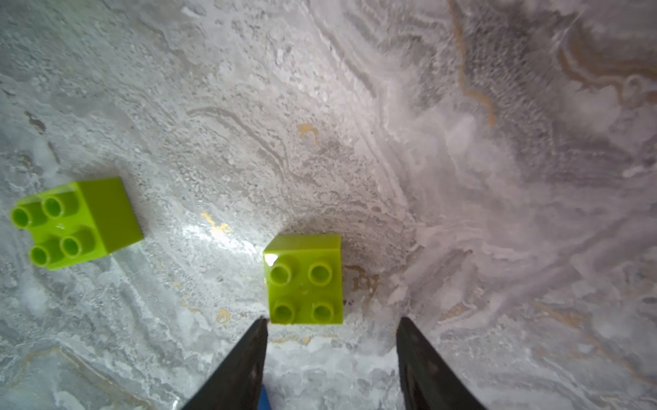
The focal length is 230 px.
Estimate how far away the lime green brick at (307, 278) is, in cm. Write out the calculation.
Real span ~ 3.1 cm
Edge pixels: (265, 280), (342, 278)
Apparent span = sqrt((342 - 265)**2 + (280 - 278)**2) = 77 px
Depth = focal length * real span / apparent span = 230 * 3.1 / 77 = 9.3 cm
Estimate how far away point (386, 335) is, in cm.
11.9
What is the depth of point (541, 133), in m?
0.097
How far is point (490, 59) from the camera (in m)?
0.093
